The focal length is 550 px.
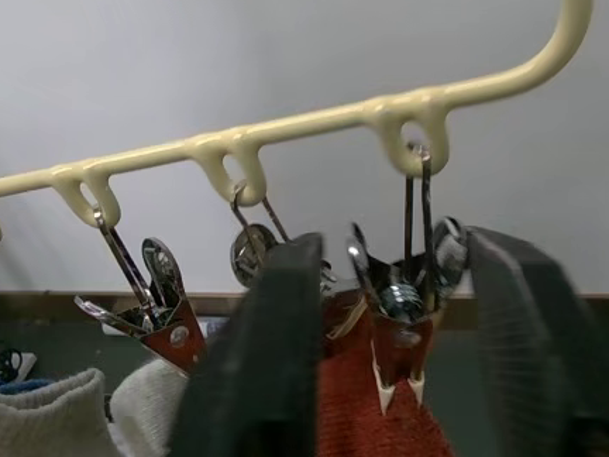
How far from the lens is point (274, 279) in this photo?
0.082 metres

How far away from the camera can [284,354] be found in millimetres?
69

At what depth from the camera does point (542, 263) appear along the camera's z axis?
0.081m

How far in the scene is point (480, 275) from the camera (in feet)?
0.308

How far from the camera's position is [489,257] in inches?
3.53

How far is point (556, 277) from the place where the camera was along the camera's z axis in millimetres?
79
